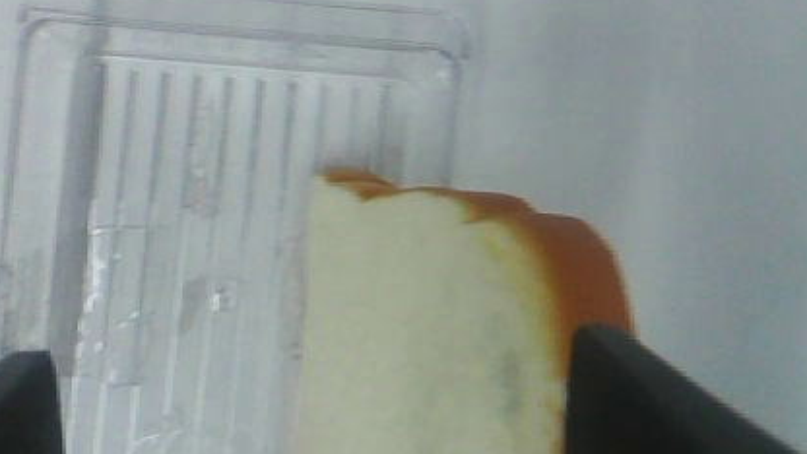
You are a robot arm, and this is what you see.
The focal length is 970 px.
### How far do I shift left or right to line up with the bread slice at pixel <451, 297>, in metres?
Lining my fingers up with the bread slice at pixel <451, 297> takes a sideways move of 0.040 metres right.

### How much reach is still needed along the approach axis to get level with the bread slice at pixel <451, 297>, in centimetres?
The axial distance from the jaws to the bread slice at pixel <451, 297> is 11.1 centimetres.

